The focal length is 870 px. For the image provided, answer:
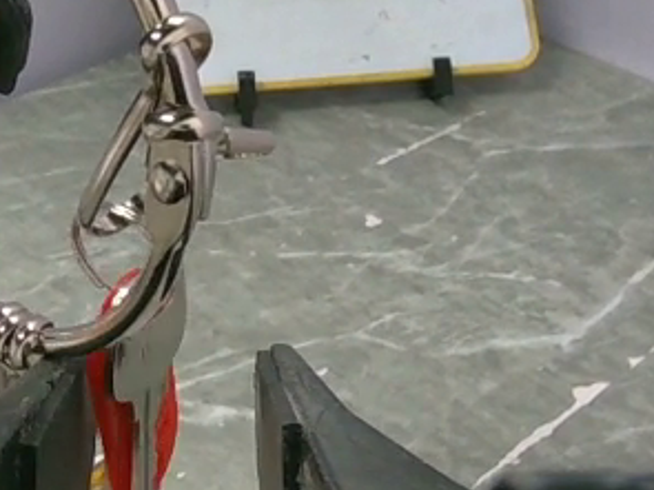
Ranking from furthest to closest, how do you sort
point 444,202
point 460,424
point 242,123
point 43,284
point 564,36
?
1. point 564,36
2. point 242,123
3. point 444,202
4. point 43,284
5. point 460,424

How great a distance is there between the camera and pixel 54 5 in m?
0.727

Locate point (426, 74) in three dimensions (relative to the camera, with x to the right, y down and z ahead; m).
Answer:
(0.073, -0.129, 0.675)

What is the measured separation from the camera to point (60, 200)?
0.602m

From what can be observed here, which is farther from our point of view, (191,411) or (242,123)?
(242,123)

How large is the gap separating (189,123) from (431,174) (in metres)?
0.530

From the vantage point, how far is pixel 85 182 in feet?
2.027

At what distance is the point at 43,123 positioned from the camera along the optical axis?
68.4 centimetres

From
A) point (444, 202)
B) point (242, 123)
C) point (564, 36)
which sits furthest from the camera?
point (564, 36)

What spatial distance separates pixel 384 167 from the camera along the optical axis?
626mm

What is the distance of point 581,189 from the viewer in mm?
603

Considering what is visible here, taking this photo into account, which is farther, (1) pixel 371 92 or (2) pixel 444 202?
(1) pixel 371 92

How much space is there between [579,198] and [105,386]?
508 millimetres

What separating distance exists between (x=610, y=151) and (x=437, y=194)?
130 millimetres

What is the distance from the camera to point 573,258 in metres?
0.550

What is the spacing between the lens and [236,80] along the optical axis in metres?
0.663

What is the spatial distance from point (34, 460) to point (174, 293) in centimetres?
3.2

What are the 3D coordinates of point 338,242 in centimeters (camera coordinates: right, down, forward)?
(0.6, -0.1, 56.2)

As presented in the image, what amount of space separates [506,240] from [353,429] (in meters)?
0.475

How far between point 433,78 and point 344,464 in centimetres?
60.8

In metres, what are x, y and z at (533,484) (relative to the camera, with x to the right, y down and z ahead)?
(0.009, 0.010, 0.038)

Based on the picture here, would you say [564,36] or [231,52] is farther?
[564,36]

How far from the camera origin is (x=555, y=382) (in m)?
0.473
